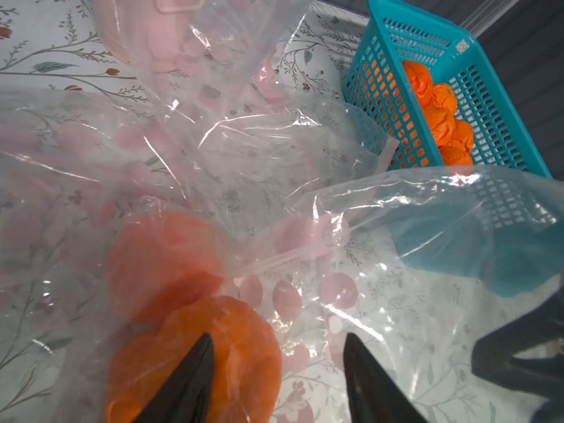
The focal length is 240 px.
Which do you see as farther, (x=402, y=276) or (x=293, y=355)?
(x=402, y=276)

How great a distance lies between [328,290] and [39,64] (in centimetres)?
33.9

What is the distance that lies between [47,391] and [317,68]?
17.41 inches

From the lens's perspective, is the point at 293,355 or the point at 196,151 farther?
the point at 196,151

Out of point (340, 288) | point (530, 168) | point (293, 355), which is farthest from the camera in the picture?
point (530, 168)

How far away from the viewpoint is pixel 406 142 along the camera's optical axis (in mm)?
274

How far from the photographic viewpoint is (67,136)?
0.652 feet

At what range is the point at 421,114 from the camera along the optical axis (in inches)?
9.75

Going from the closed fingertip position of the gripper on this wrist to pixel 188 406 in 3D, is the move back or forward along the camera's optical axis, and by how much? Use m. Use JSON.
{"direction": "back", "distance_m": 0.026}

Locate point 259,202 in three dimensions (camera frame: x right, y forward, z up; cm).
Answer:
(-2.5, 25.7, 0.9)

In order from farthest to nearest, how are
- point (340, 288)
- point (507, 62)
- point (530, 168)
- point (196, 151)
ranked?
point (507, 62) > point (530, 168) > point (340, 288) > point (196, 151)

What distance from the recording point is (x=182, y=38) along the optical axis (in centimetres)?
23.0

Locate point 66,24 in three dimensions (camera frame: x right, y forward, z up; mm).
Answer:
(-211, 228, 171)

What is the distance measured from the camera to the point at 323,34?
410 millimetres

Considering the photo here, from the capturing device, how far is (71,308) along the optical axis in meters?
0.168

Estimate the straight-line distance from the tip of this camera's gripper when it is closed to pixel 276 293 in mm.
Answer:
142

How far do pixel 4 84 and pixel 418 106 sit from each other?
0.375m

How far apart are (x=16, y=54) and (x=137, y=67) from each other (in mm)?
92

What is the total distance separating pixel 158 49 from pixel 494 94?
485 millimetres

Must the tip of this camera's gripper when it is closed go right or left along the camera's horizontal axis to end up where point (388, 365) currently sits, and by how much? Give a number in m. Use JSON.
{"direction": "right", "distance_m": 0.119}

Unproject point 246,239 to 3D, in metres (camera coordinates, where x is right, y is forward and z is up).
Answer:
(-0.036, 0.239, -0.026)

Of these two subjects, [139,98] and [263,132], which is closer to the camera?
[139,98]

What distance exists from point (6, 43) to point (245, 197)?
0.790 feet

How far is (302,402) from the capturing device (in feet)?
0.704

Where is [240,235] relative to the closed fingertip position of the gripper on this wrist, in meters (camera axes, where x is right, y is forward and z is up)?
(-0.040, 0.142, 0.028)

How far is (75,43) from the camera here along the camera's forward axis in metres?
0.226

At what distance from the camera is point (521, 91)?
1.882 feet
